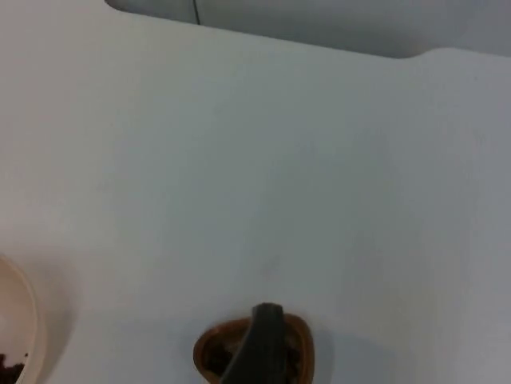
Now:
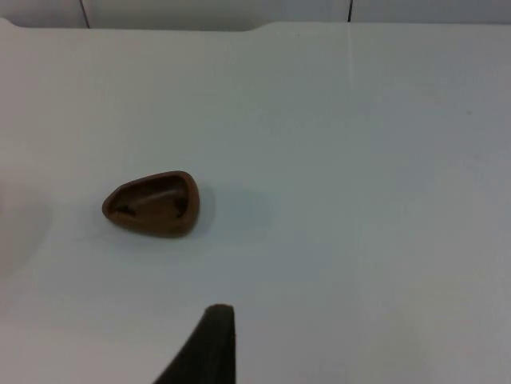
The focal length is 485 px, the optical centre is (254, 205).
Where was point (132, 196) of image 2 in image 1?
[231, 342]
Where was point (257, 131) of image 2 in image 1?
[397, 248]
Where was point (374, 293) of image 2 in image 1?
out of view
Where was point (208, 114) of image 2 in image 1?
[336, 204]
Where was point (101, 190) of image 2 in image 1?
[194, 309]
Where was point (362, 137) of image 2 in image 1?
out of view
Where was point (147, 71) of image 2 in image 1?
[264, 117]
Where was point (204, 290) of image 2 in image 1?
out of view
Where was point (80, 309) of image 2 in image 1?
out of view
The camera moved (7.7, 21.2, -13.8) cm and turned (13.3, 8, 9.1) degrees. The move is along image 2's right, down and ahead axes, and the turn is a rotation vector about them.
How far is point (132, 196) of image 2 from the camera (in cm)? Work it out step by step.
Same point in image 1: (231, 342)
Lens distortion: small
With the camera's turn undone = (231, 342) rotated by (-13.3, -8, -9.1) degrees = (191, 485)
Shift in y = 485 - 196 = 289 px
Pixels from centre = 485 - 205 = 280 px
Depth = (focal length · move down - pixels from centre · move ahead) / shift = (485 · 21.2 - 280 · (-13.8)) / 289 = (10282 - (-3864)) / 289 = 14146 / 289 = 48.9 cm
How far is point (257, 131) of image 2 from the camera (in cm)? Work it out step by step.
Same point in image 1: (397, 248)
Lens distortion: small
With the camera's turn undone = (397, 248) rotated by (-13.3, -8, -9.1) degrees = (344, 344)
Shift in y = 344 - 131 = 213 px
Pixels from centre = 344 - 205 = 139 px
Depth = (focal length · move down - pixels from centre · move ahead) / shift = (485 · 21.2 - 139 · (-13.8)) / 213 = (10282 - (-1918.2)) / 213 = 12200.2 / 213 = 57.3 cm
